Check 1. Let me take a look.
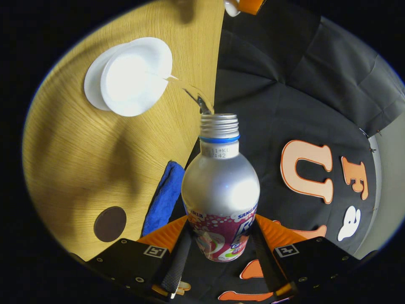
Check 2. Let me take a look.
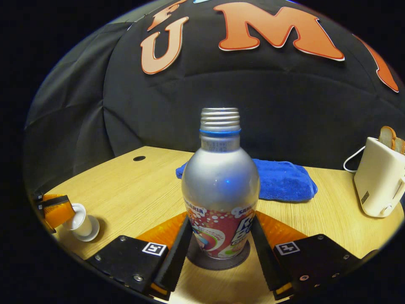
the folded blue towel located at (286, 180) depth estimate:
23.5 centimeters.
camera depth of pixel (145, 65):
44.2 centimeters.
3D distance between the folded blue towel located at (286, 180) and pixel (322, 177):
16.7 centimeters.
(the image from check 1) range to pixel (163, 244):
7.9 centimeters.
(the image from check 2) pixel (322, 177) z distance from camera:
26.3 centimeters.
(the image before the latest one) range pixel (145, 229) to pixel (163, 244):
23.9 centimeters.
